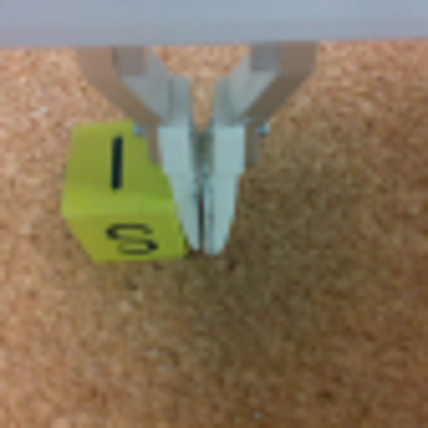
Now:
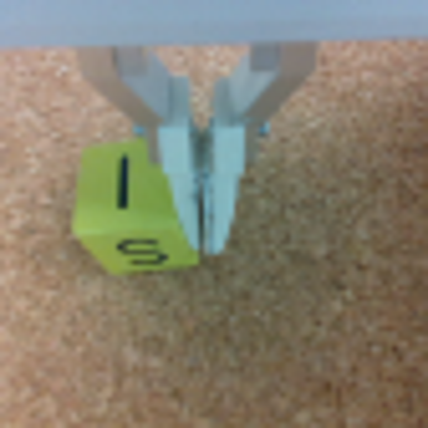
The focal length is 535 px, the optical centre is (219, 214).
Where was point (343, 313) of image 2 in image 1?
[128, 314]
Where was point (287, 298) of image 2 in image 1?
[74, 297]
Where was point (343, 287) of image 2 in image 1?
[134, 287]
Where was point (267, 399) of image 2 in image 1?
[28, 403]
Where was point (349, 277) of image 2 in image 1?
[141, 277]
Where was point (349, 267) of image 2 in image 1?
[144, 267]
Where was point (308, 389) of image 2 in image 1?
[73, 393]
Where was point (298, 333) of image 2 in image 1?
[76, 334]
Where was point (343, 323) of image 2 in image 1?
[125, 324]
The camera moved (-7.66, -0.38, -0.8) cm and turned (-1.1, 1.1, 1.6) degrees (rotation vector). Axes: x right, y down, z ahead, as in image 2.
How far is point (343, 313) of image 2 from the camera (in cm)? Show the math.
Match in image 1: (128, 314)
Lens distortion: small
Without the rotation = (128, 314) rotated by (1.1, -1.1, -1.6) degrees = (120, 306)
Disparity in x = 120 - 343 = -223 px
Pixels from centre = 120 - 219 = -99 px
Depth = (focal length * move right - pixels from centre * move ahead) / disparity = (535 * (-7.66) - (-99) * (-0.8)) / (-223) = (-4098.1 - 79.2) / (-223) = -4177.3 / (-223) = 18.7 cm
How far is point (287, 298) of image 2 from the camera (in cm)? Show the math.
Match in image 1: (74, 297)
Lens distortion: small
Without the rotation = (74, 297) rotated by (1.1, -1.1, -1.6) degrees = (66, 291)
Disparity in x = 66 - 287 = -221 px
Pixels from centre = 66 - 219 = -153 px
Depth = (focal length * move right - pixels from centre * move ahead) / disparity = (535 * (-7.66) - (-153) * (-0.8)) / (-221) = (-4098.1 - 122.4) / (-221) = -4220.5 / (-221) = 19.1 cm
